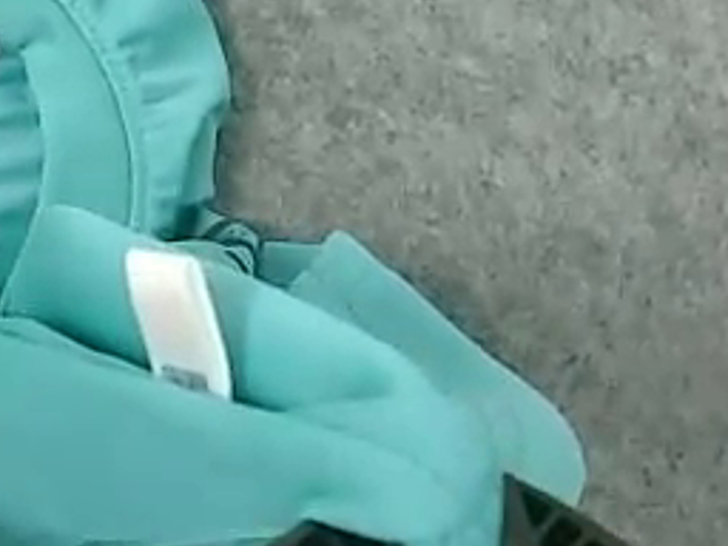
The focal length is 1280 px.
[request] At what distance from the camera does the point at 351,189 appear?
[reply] Looks like 35.2 centimetres.
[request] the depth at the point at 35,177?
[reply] It's roughly 31.4 centimetres from the lens.
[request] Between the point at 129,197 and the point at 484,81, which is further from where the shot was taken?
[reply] The more distant is the point at 484,81.
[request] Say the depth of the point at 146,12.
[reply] It's roughly 32.7 centimetres from the lens.
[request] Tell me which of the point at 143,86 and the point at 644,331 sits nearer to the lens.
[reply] The nearer one is the point at 143,86.
